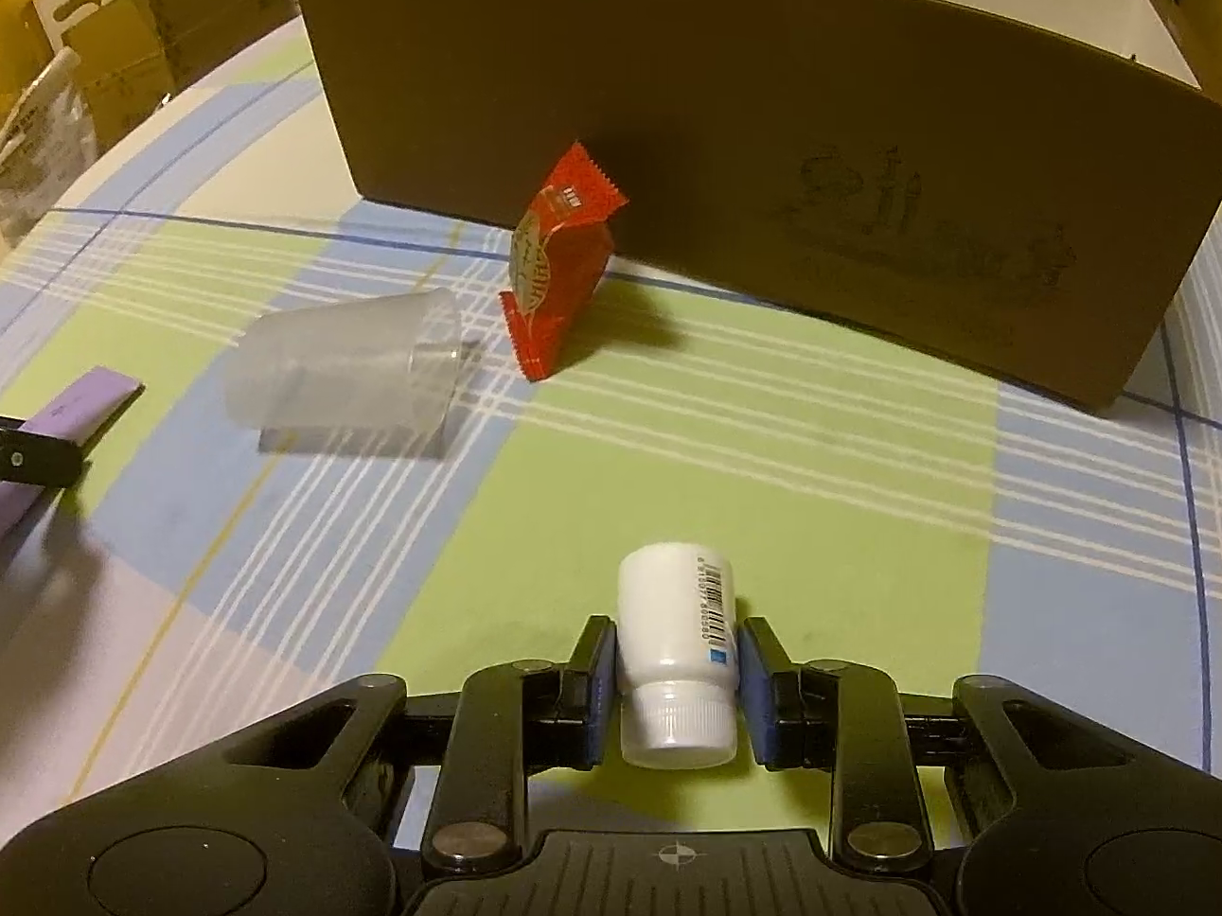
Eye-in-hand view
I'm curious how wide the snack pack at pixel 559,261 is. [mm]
32
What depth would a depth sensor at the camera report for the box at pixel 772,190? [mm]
211
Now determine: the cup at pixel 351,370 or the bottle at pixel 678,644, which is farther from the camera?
cup
